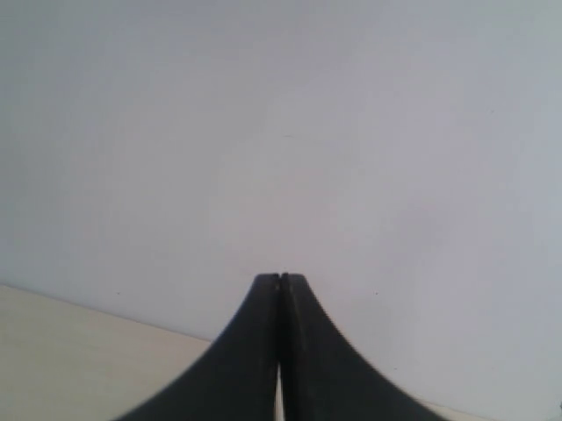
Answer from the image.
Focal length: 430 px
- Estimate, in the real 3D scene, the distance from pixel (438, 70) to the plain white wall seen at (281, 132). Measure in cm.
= 25.2
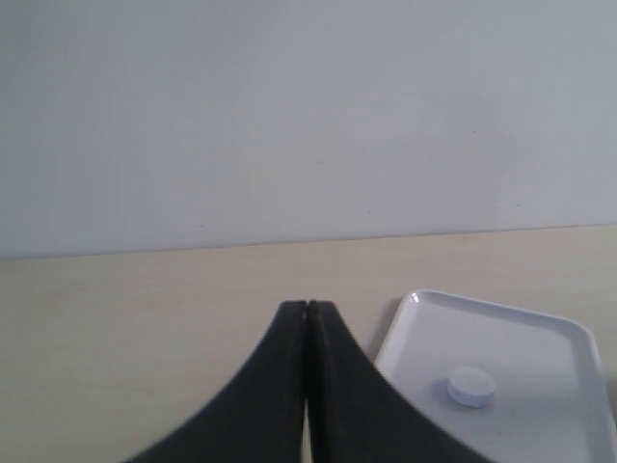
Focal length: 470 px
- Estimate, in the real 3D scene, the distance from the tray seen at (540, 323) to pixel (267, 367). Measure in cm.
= 51.9
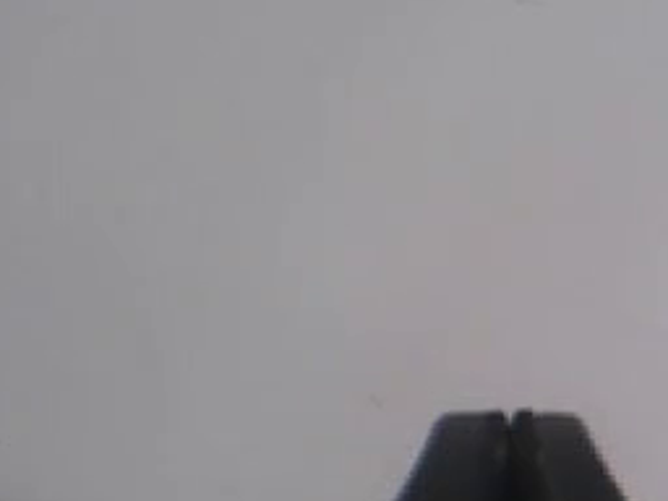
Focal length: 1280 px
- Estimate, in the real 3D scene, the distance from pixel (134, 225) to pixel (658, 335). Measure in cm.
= 28.3
